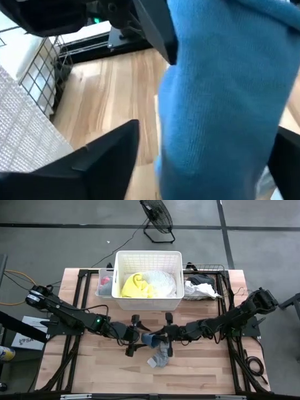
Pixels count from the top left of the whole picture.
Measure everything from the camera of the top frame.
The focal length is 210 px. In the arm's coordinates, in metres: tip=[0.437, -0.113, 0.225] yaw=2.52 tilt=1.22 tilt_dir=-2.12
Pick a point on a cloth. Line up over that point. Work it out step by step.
Cloth: at (232, 76)
Going straight down, the gripper lands at: (200, 134)
Offset right in the picture ≈ 0.017 m
Offset up in the picture ≈ -0.013 m, after correcting for the viewing angle (in raw pixels, the point is above the landing spot)
Picture right, in the arm's axes = (cos(yaw), sin(yaw)) = (cos(2.52), sin(2.52)) = (-0.813, 0.582)
Picture up, in the arm's axes = (-sin(yaw), cos(yaw)) = (-0.582, -0.813)
Move = offset right × picture right + offset up × picture up = 0.017 × (-0.813, 0.582) + (-0.013) × (-0.582, -0.813) = (-0.006, 0.020) m
Goal = tip + move = (0.437, -0.113) + (-0.006, 0.020) = (0.431, -0.093) m
Distance to move = √((-0.006)² + 0.020²) = 0.021 m
Lined up before the move (within 0.02 m)? 0.021 ≥ 0.02, so no
